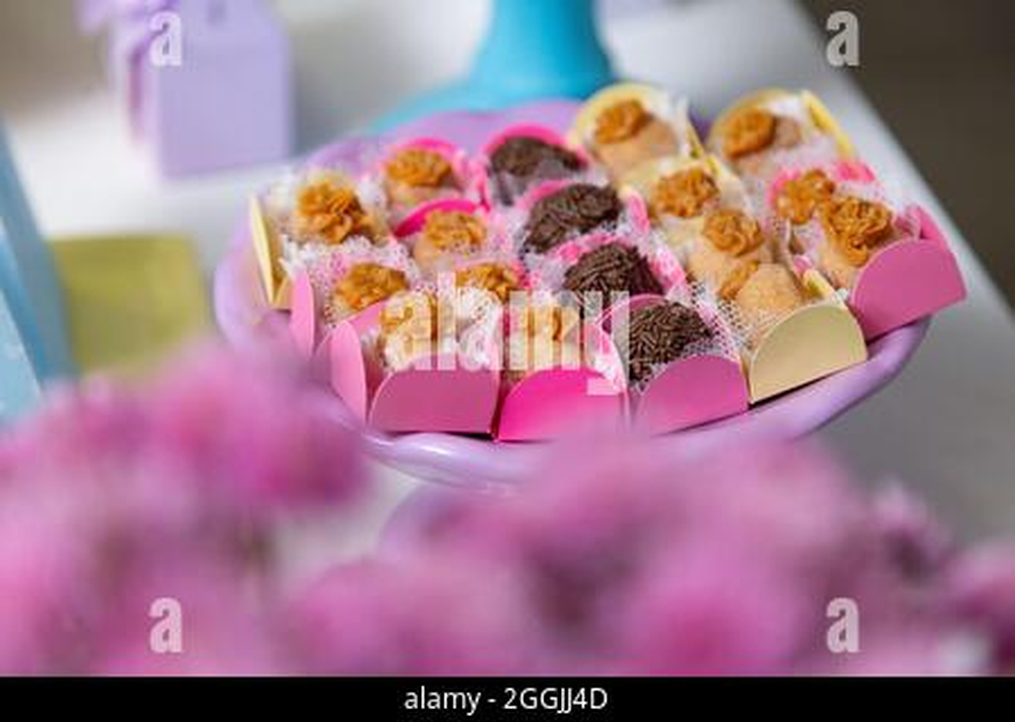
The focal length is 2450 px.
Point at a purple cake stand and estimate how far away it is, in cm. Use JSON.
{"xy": [492, 454], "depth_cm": 74.7}
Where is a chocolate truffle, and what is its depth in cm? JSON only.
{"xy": [612, 274], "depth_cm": 82.5}
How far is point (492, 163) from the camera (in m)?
0.898
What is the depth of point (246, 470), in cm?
46.5
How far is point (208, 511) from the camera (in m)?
0.464
